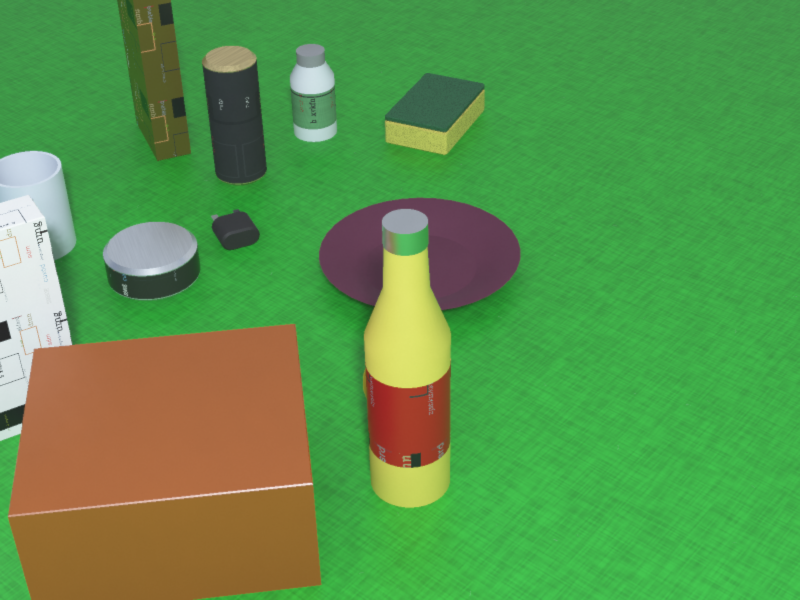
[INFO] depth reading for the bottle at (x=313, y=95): 1.4 m
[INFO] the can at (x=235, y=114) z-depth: 1.3 m
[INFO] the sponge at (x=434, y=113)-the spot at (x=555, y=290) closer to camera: The spot at (x=555, y=290)
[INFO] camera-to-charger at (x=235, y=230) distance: 1.2 m
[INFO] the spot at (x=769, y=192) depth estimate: 1.3 m
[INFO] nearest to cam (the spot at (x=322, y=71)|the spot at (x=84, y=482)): The spot at (x=84, y=482)
